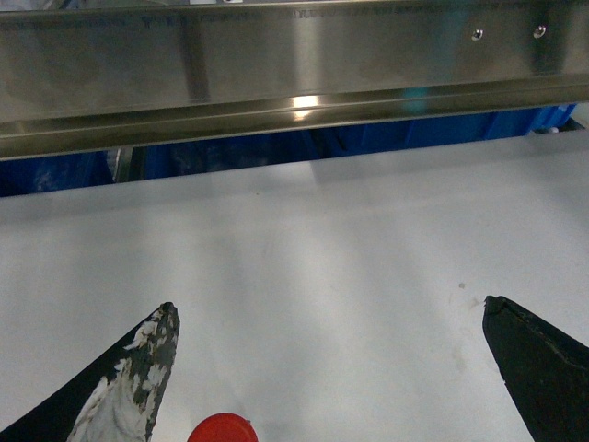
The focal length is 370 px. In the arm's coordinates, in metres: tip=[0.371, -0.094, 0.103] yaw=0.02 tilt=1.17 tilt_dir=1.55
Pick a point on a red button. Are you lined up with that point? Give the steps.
Red button: at (224, 427)
Going straight down, the gripper lands at: (299, 428)
Gap right in the picture ≈ -0.042 m
Gap up in the picture ≈ -0.010 m
Picture right, in the arm's axes = (cos(yaw), sin(yaw)) = (cos(0.02), sin(0.02)) = (1.000, 0.020)
Picture up, in the arm's axes = (-sin(yaw), cos(yaw)) = (-0.020, 1.000)
Move = gap right × picture right + gap up × picture up = -0.042 × (1.000, 0.020) + (-0.010) × (-0.020, 1.000) = (-0.042, -0.011) m
Goal = tip + move = (0.371, -0.094) + (-0.042, -0.011) = (0.329, -0.105) m
Length of the move = √((-0.042)² + (-0.011)²) = 0.043 m
Lined up (within 0.02 m)? 0.043 ≥ 0.02, so no
